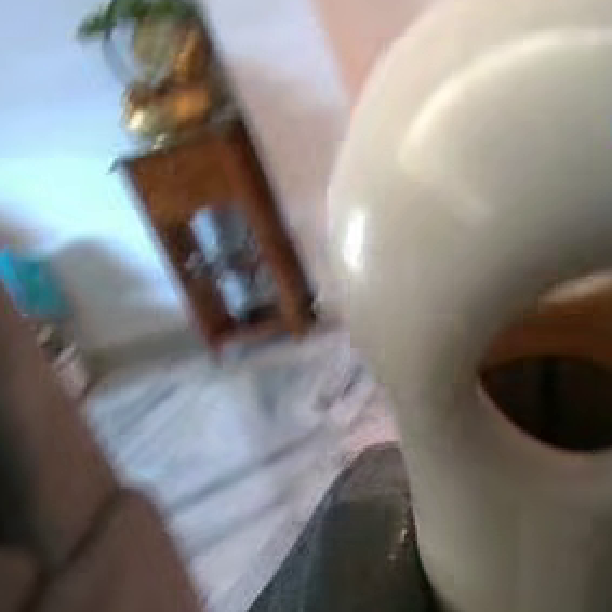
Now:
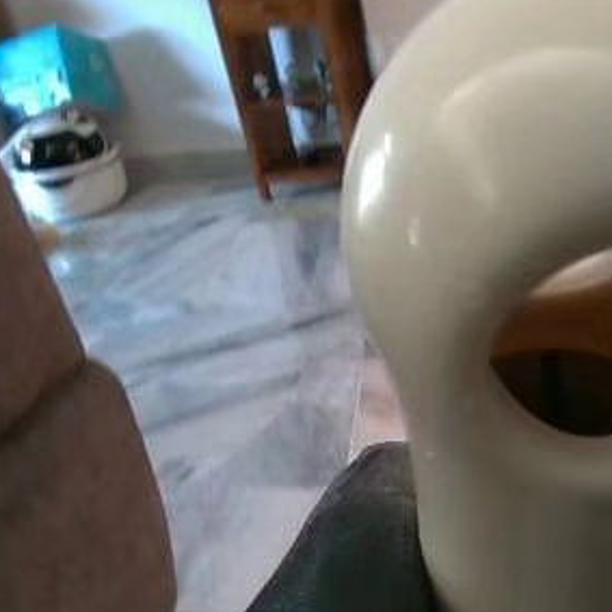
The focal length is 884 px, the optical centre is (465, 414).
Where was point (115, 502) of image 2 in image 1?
[171, 596]
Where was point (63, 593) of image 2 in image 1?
out of view
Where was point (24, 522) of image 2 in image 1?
out of view
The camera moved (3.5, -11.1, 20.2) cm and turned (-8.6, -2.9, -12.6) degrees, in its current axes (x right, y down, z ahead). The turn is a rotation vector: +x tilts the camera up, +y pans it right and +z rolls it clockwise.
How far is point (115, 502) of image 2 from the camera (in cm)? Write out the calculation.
Match in image 1: (171, 596)
Lens distortion: small
With the camera's turn undone = (171, 596) rotated by (8.6, 2.9, 12.6) degrees = (206, 399)
Disparity in y = 399 − 502 = -103 px
Pixels from centre = 399 − 414 = -15 px
Depth = (focal length × move down − pixels from centre × move ahead) ÷ disparity = (884 × (-11.1) − (-15) × 20.2) ÷ (-103) = (-9812.4 − (-303)) ÷ (-103) = -9509.4 ÷ (-103) = 92.3 cm
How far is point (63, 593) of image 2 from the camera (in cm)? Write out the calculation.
Match in image 1: out of view, so can't triangulate
Estimated depth ≈ 85.6 cm
